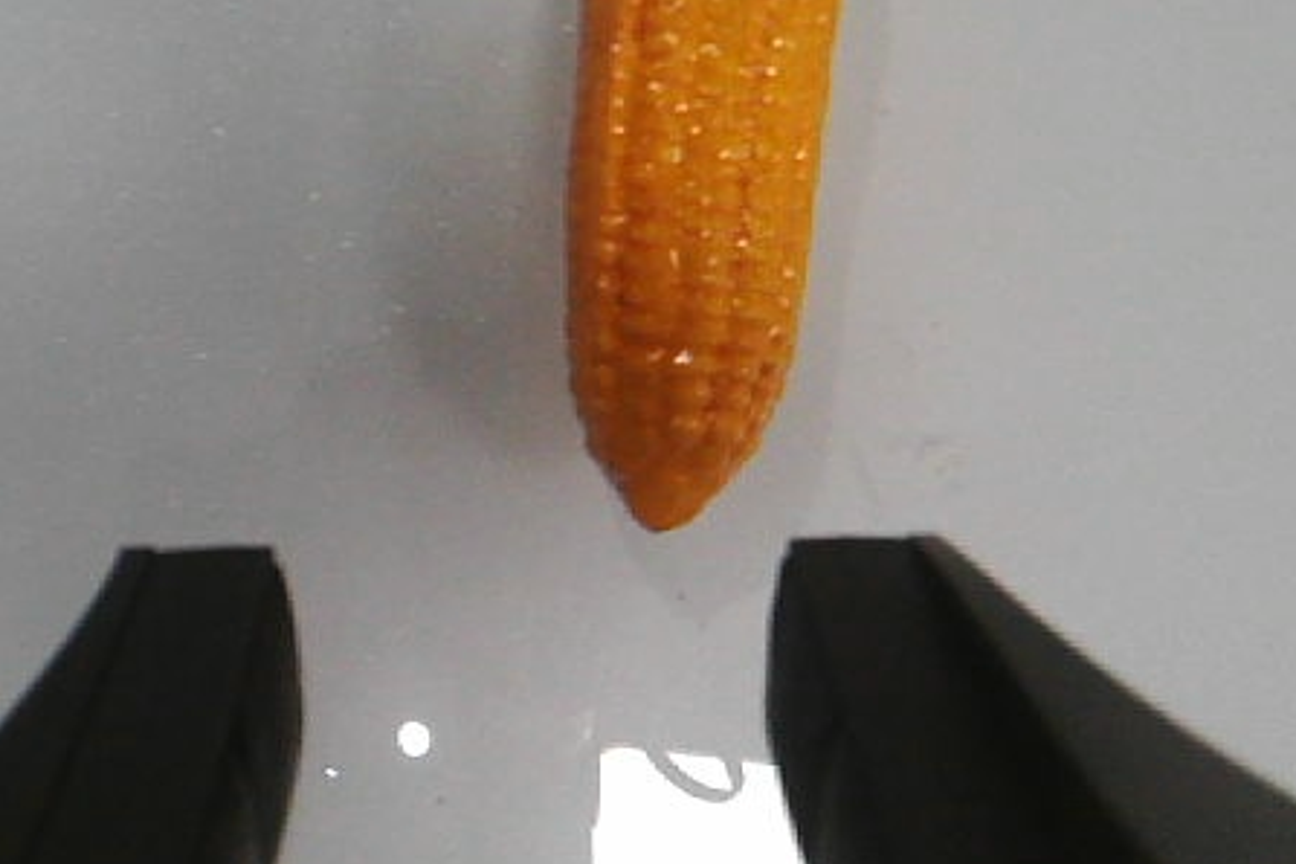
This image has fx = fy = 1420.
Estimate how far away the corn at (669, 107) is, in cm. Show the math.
True size ≈ 3.9 cm
Opposite edges: (578, 94), (819, 129)
Size in pixels = √((819 - 578)² + (129 - 94)²) = 244 px
Depth = focal length · true size / size in pixels = 1420 · 3.9 / 244 = 22.7 cm
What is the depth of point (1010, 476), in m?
0.255
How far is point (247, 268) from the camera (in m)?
0.260
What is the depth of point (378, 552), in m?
0.253
